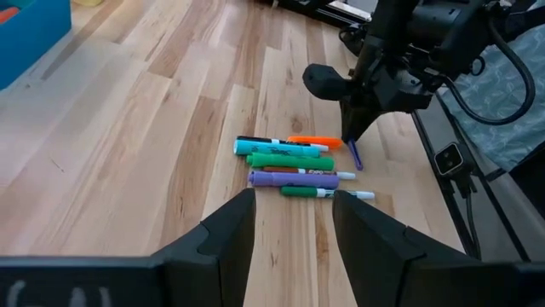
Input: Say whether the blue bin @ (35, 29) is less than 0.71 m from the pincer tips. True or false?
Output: true
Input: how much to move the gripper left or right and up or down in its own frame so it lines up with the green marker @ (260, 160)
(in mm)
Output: left by 29; down by 69
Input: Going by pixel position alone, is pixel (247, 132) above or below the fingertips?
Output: above
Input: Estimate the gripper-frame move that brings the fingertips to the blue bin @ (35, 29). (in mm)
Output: left by 302; up by 87; forward by 268
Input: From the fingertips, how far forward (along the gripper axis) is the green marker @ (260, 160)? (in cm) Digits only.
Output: 23.0
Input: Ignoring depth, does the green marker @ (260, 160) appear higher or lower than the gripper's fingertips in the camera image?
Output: higher
